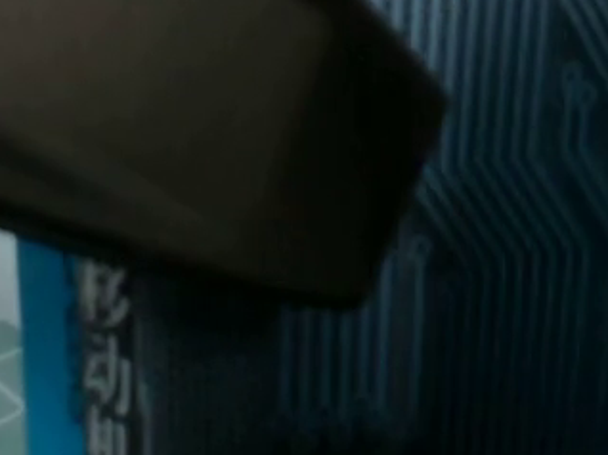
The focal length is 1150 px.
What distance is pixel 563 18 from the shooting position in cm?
8.8

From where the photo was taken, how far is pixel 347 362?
0.090 m

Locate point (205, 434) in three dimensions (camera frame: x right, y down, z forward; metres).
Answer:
(-0.008, 0.016, 0.089)

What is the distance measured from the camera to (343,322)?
89 mm

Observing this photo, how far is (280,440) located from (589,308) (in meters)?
0.027

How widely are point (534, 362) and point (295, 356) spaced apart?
21 mm

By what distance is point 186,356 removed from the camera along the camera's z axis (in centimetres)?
8.7

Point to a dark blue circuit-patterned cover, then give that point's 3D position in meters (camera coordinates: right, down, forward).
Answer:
(564, 241), at (0.021, 0.001, 0.093)

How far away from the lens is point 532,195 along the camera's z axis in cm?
9.1

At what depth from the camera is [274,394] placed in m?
0.089

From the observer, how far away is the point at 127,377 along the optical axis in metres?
0.088

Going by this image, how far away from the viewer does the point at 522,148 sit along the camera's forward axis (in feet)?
0.294

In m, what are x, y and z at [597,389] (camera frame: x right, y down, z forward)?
(0.024, 0.013, 0.098)
